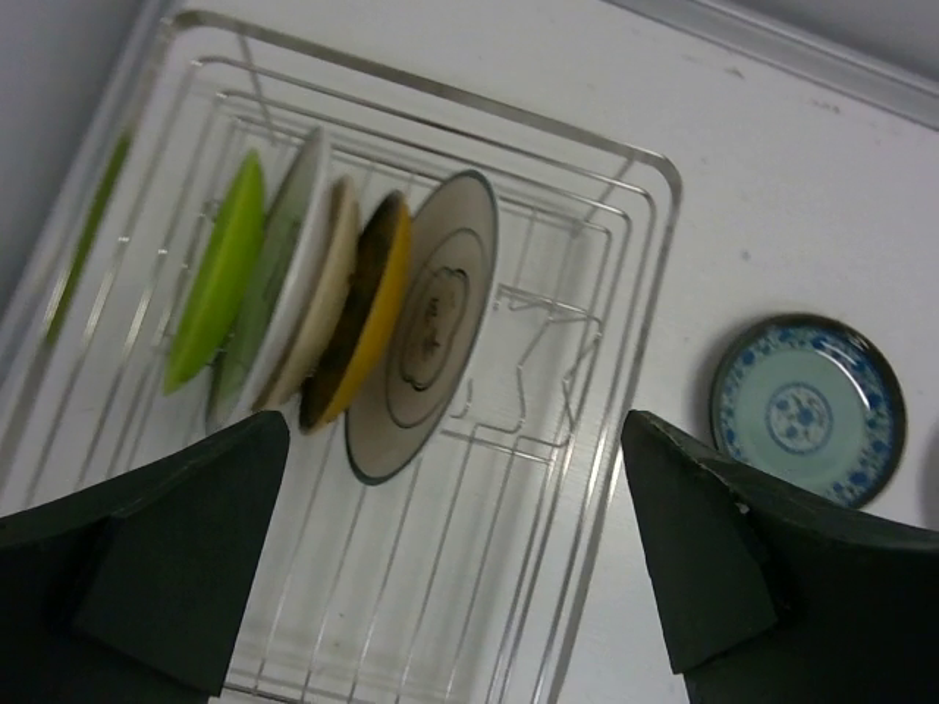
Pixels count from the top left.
Q: which way from the cream plate at pixel (330, 294) is the gripper in the image, left or right?
A: right
Q: Judging by the camera view, is the green plate at pixel (220, 272) farther away than 300 mm from the gripper's fingertips, straight-line?
A: No.
Q: What displacement of the pale plate at pixel (286, 279), in camera-frame left/right, up/down and forward/back, would make it coincide with the green plate at pixel (220, 272)? Report lengths in mm.
A: left: 40, then up: 7, then forward: 26
